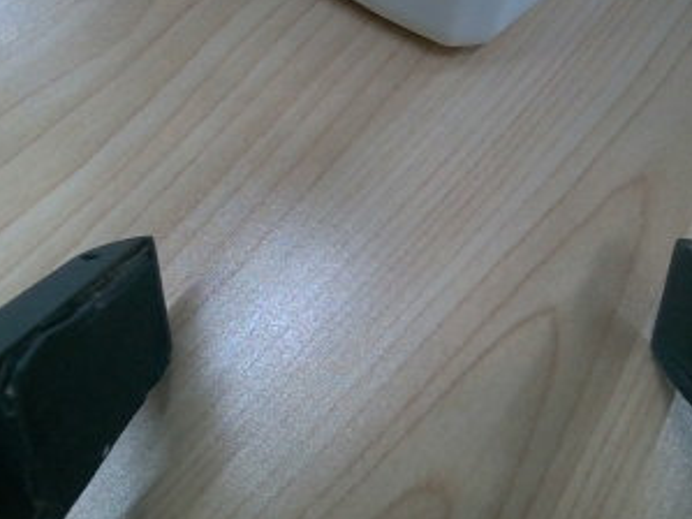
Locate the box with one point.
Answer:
(445,8)

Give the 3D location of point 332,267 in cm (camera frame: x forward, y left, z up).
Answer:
(10.5, 0.3, -0.2)

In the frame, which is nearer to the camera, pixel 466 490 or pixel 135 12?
pixel 466 490

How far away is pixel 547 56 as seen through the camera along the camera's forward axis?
12.6 cm

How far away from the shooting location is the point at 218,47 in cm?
13.0

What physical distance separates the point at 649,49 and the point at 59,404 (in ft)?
0.488

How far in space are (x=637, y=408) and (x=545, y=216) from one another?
0.140ft

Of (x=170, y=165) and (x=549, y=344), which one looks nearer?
(x=549, y=344)

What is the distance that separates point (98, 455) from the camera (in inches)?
2.82

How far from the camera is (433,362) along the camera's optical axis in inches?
3.78

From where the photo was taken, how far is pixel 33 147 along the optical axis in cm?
12.0

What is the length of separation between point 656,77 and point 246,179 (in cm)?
10.5

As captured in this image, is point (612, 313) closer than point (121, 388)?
No

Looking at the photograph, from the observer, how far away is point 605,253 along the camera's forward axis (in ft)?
0.340

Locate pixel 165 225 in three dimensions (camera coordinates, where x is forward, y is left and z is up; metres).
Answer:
(0.110, 0.038, 0.007)

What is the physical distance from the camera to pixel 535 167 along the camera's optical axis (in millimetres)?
112

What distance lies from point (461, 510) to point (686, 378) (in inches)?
1.74

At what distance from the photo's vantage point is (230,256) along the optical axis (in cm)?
10.7
